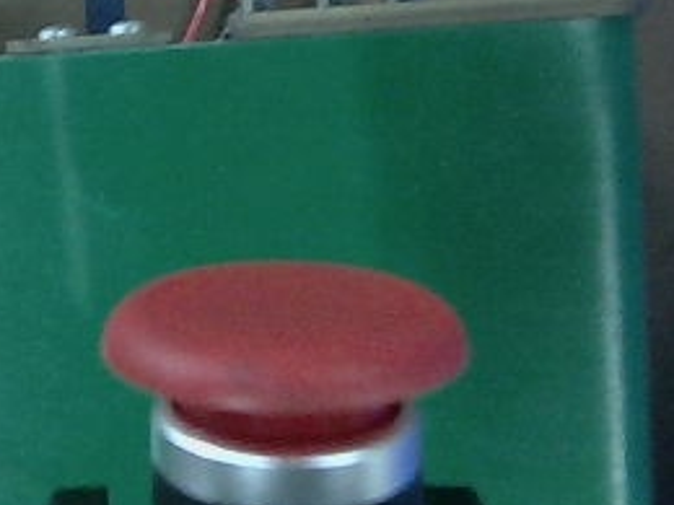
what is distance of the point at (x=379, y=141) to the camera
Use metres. 0.242m.
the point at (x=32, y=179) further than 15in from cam No.
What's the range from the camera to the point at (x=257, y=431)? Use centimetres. 13.8cm.
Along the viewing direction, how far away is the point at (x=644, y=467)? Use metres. 0.261m.
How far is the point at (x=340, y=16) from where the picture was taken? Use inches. 9.3in.
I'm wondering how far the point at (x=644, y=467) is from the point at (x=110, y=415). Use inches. 4.3in.
